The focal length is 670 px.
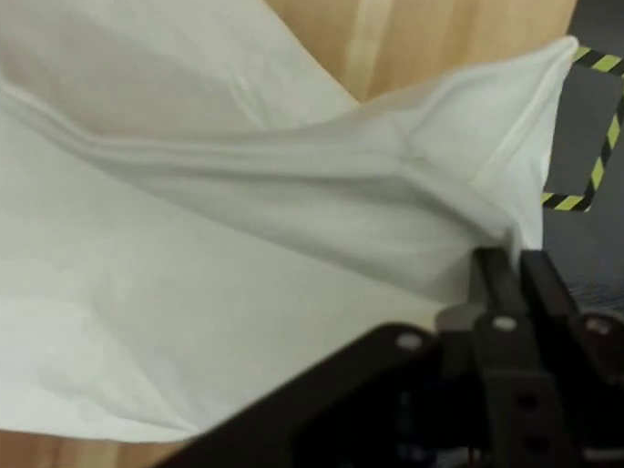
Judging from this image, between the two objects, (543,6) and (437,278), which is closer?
(437,278)

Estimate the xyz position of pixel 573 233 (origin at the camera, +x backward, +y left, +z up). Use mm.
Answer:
(-2046, -832, 1)

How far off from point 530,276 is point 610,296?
2.32 metres

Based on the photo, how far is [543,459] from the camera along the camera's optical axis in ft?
0.27

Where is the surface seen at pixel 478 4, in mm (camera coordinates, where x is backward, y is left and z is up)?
(-496, -127, 176)

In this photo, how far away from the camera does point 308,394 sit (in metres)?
0.10

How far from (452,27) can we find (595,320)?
1.359 ft

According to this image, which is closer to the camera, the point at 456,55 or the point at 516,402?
the point at 516,402

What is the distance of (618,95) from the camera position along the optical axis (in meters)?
1.90

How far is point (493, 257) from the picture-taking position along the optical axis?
0.16 m

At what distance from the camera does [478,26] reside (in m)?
0.50

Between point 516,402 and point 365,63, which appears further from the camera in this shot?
point 365,63

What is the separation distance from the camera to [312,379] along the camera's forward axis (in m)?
0.11

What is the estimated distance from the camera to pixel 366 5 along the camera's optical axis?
46.3cm

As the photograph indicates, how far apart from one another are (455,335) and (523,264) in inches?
1.46

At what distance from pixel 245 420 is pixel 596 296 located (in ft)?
7.66

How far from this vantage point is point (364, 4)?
1.514ft

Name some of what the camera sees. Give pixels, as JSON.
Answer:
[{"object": "cloth bag", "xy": [112, 287]}]
